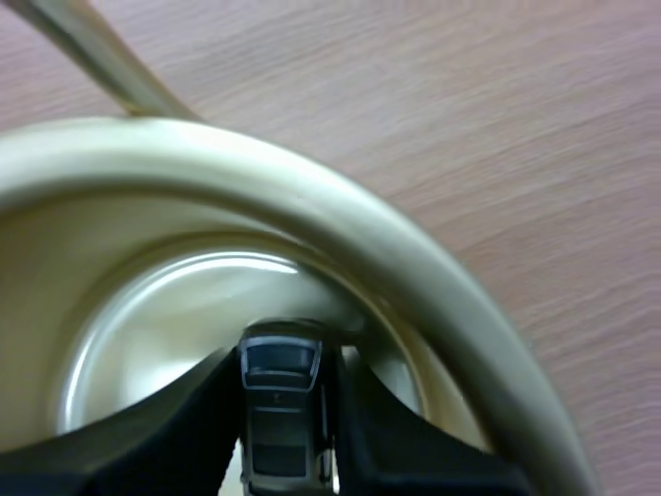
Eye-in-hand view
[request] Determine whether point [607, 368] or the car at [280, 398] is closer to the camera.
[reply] The nearer to the camera, of point [607, 368] and the car at [280, 398], is the car at [280, 398].
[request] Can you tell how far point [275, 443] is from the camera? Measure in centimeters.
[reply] The estimated depth of point [275, 443] from the camera is 10.2 cm.
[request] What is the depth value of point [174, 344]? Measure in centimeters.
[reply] Measured from the camera, point [174, 344] is 13.6 cm away.
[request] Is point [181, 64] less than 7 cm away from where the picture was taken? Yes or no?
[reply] no
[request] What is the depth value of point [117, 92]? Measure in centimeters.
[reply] The distance between the lens and point [117, 92] is 14.0 cm.
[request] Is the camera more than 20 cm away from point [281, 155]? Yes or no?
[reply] no
